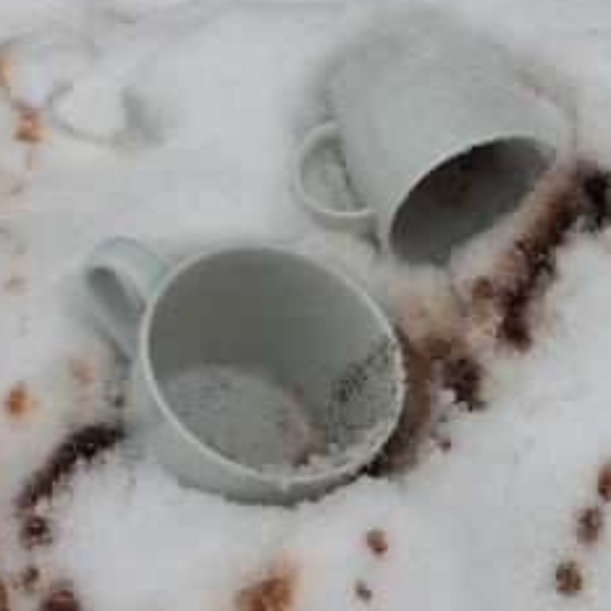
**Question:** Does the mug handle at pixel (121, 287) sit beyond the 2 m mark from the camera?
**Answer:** No

